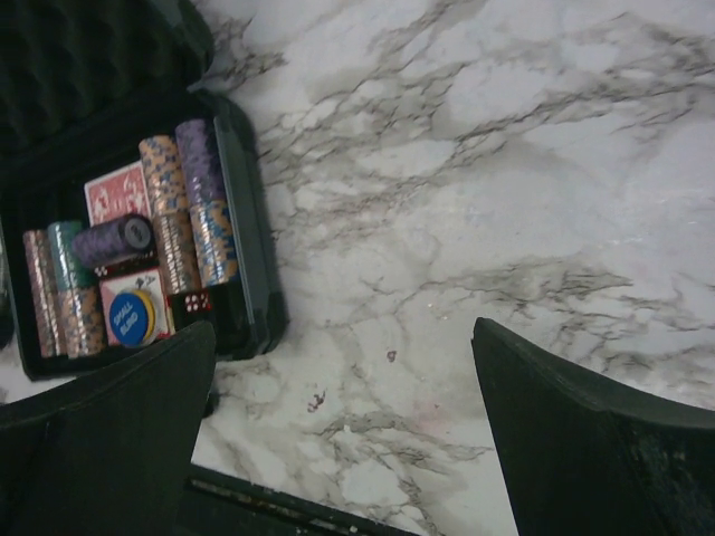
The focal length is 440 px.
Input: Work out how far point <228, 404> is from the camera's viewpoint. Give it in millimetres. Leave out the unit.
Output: 414
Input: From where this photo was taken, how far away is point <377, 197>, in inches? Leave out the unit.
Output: 13.3
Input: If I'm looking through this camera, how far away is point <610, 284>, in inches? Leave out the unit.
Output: 10.9
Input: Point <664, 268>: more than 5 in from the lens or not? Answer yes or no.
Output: yes
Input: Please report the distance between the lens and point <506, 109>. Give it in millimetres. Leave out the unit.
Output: 296
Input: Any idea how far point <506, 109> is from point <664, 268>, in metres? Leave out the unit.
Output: 0.142
